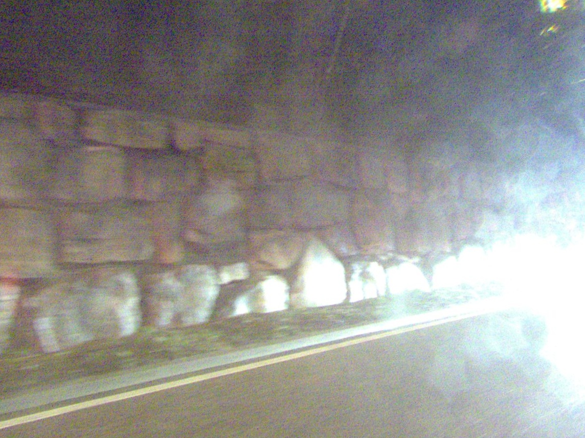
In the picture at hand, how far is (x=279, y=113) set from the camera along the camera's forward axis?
1280 centimetres

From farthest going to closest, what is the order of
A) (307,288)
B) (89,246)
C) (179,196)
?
(307,288)
(179,196)
(89,246)

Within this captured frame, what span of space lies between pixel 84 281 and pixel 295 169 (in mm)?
3510

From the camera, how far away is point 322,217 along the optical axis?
7.80 meters

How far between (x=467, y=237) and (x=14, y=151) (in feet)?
29.1

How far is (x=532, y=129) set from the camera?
2334 cm

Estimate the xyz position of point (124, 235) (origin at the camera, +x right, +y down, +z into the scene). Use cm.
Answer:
(-188, 17, 555)

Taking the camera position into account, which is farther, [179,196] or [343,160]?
[343,160]

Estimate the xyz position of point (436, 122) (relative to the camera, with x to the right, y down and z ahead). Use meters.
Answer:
(4.76, -3.09, 17.17)

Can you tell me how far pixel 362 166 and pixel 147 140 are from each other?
4.03 metres

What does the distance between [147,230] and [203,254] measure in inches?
33.8

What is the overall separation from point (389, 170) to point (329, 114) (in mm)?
6176

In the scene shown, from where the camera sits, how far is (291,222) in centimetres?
726

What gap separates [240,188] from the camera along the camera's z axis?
6.93 metres

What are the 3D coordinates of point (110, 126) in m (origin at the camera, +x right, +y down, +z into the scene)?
(-2.05, -1.00, 5.57)

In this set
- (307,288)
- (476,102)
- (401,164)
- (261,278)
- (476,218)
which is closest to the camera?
(261,278)

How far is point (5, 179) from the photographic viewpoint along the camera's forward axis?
477 cm

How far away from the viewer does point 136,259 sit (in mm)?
5632

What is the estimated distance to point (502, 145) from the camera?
70.7 feet

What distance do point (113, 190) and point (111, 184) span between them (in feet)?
0.22

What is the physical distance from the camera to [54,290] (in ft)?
16.3

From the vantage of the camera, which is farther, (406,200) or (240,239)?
(406,200)
